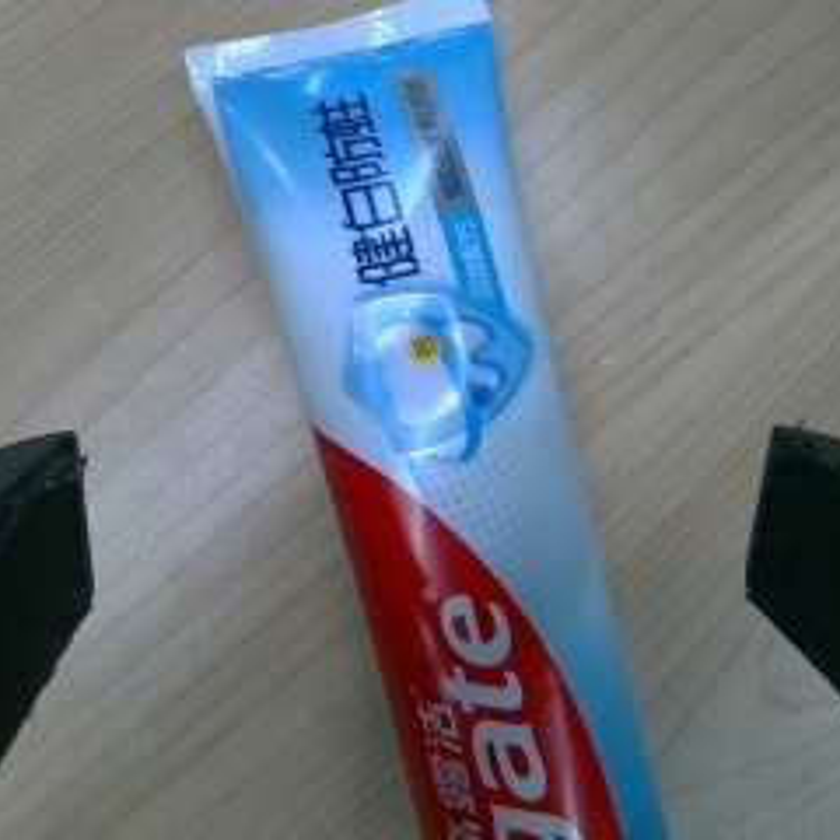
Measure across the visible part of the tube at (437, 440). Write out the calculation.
Physical size ≈ 4.1 cm
Edges: (324, 465), (566, 413)
Size in pixels = √((566 - 324)² + (465 - 413)²) = 248 px
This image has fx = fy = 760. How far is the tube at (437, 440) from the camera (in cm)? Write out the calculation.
Depth = focal length · physical size / size in pixels = 760 · 4.1 / 248 = 12.6 cm
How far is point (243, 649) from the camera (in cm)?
14.7
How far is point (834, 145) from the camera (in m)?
0.14
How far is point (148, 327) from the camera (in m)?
0.15
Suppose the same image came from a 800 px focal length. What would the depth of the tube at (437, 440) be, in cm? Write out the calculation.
Depth = focal length · physical size / size in pixels = 800 · 4.1 / 248 = 13.2 cm
